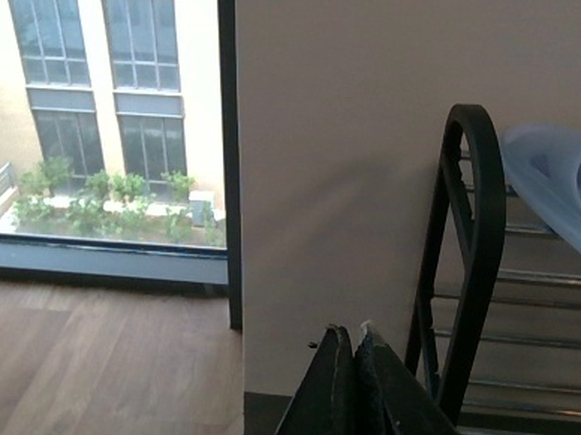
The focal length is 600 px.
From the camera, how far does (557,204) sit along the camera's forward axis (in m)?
0.401

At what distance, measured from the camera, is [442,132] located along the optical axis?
1.745 ft

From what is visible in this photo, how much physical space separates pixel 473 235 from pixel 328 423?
0.312 meters

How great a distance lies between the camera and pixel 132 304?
1.101 m

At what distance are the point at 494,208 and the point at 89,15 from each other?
76.9 cm

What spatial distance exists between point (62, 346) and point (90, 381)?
4.22 inches

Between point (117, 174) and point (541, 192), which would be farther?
point (117, 174)

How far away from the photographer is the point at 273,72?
52.1cm

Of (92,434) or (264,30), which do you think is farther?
(92,434)

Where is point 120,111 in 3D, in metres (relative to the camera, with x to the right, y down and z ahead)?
(-0.288, -0.180, 1.014)

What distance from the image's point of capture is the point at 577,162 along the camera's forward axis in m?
0.387

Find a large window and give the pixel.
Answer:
(27, 47)

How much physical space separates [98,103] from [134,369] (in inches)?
17.56

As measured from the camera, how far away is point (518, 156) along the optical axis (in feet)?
1.478

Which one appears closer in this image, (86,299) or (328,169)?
(328,169)

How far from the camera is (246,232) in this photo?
24.08 inches

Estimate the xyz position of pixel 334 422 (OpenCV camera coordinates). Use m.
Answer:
(0.005, 0.025, 0.073)

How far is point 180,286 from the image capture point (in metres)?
1.117
